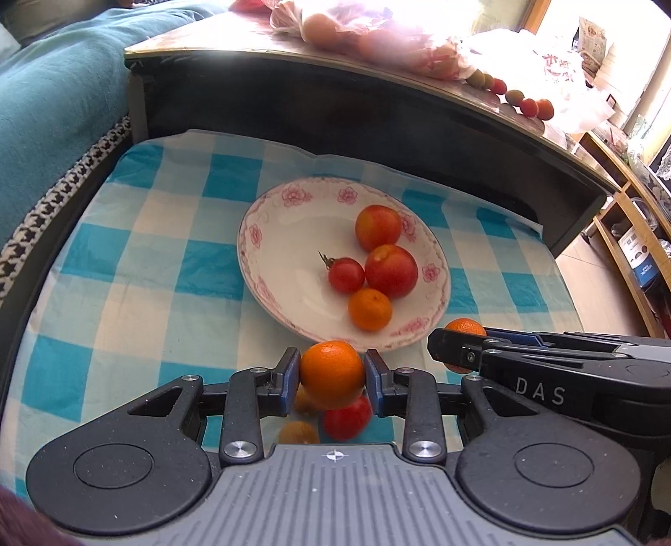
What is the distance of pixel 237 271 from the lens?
0.256m

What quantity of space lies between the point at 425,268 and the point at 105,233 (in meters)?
0.302

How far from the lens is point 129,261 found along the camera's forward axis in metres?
0.226

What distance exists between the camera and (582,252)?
101.5 cm

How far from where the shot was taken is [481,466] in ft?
0.167

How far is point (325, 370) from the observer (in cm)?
13.1

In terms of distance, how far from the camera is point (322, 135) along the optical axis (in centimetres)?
30.2

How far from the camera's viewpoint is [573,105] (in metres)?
0.363

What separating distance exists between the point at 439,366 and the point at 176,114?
35.6 centimetres

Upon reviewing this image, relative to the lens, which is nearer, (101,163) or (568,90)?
(101,163)

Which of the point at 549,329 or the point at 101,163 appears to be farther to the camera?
the point at 549,329

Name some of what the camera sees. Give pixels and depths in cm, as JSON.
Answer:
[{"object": "mandarin", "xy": [331, 373], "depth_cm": 13.1}, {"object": "plate", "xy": [268, 234], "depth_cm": 26.7}]

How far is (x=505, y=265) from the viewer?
1.132 ft

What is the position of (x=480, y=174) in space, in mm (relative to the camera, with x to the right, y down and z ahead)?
(181, -136, 342)

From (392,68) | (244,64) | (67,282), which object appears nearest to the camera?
(67,282)

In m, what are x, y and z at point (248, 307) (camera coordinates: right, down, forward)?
(-0.067, 0.018, 0.240)

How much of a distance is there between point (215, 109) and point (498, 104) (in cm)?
32.6
